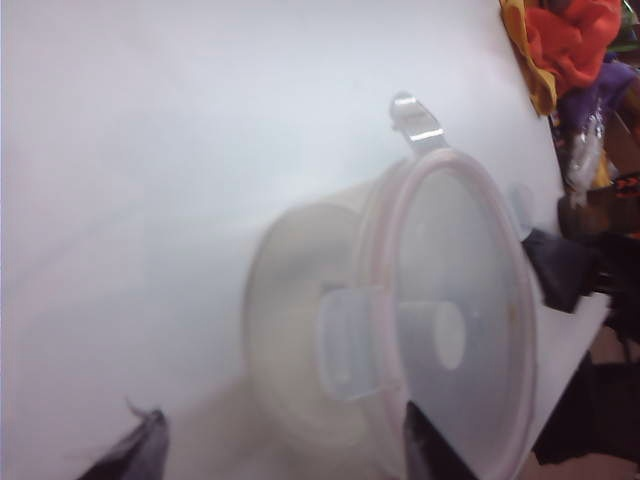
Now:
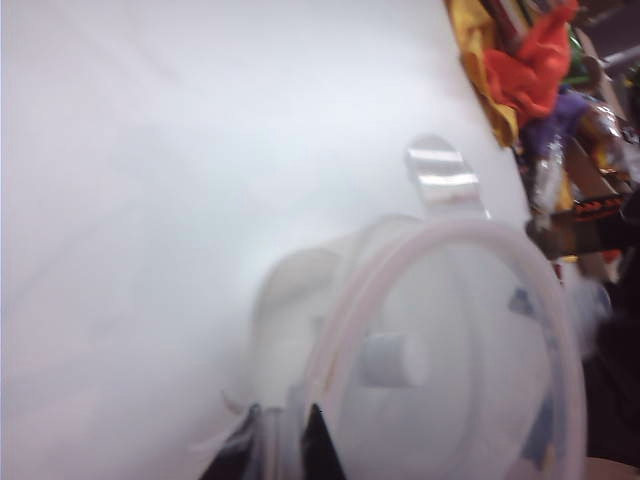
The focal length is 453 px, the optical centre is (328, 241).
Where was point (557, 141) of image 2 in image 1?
[598, 114]
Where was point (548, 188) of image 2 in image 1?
[585, 163]
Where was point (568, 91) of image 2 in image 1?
[613, 61]
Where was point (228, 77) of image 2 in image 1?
out of view
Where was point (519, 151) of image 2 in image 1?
[556, 123]
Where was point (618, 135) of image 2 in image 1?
out of view
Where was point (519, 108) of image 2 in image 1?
[560, 75]
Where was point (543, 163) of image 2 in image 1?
[581, 136]
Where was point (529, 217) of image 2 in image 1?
[562, 193]
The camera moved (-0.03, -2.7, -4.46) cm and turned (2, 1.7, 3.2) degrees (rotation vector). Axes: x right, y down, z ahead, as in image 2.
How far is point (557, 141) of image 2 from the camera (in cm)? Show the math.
In image 1: (598, 114)
Lens distortion: small
With the camera's turn undone = (598, 114) rotated by (-2, -1.7, -3.2) degrees = (571, 119)
Shift in y = 119 - 141 = -22 px
Pixels from centre = 119 - 241 = -122 px
Depth = (focal length * move down - pixels from centre * move ahead) / shift = (453 * (-2.7) - (-122) * (-4.46)) / (-22) = (-1223.1 - 544.12) / (-22) = -1767.22 / (-22) = 80.3 cm
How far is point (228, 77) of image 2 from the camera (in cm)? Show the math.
In image 1: out of view, so can't triangulate
Depth by eye: about 29.1 cm
